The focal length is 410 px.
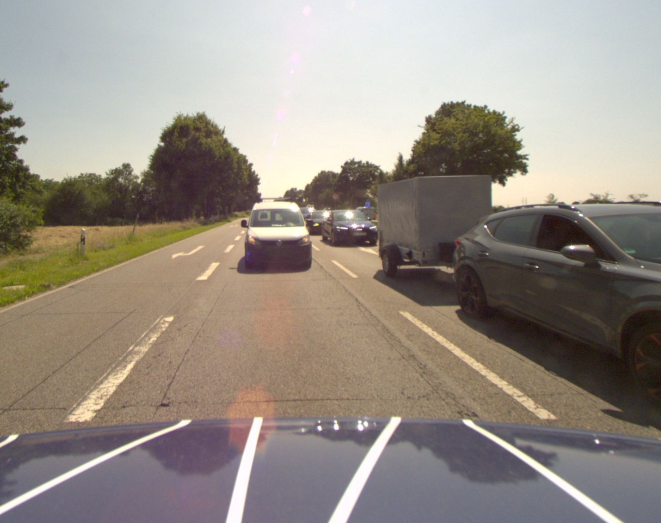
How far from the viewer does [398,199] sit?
29.4ft

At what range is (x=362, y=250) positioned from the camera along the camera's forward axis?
1585 centimetres

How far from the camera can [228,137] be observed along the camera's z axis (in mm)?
46483

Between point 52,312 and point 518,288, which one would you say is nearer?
point 518,288

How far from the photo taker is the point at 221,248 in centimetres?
1712

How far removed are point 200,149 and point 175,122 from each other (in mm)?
5170

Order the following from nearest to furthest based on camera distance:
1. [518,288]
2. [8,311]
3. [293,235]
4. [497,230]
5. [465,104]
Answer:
[518,288]
[497,230]
[8,311]
[293,235]
[465,104]

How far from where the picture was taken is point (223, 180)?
46.2 metres

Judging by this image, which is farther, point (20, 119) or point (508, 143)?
point (508, 143)

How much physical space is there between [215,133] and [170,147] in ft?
18.6

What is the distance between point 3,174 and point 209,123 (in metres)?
27.6

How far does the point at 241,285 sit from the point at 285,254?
195 cm

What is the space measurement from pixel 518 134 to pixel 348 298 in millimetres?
35866

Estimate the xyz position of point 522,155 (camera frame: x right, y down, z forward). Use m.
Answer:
(16.13, -9.31, 38.06)

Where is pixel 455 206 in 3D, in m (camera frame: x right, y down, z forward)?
(2.26, -1.07, 8.20)

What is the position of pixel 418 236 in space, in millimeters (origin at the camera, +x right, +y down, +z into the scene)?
(1568, -506, 8083)

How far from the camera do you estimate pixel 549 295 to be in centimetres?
433

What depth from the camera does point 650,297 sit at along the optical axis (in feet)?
11.6

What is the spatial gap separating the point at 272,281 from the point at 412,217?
339cm

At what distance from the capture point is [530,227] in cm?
515

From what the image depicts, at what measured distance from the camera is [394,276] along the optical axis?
992cm

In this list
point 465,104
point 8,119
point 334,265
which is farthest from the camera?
point 465,104

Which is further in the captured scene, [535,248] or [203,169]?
[203,169]
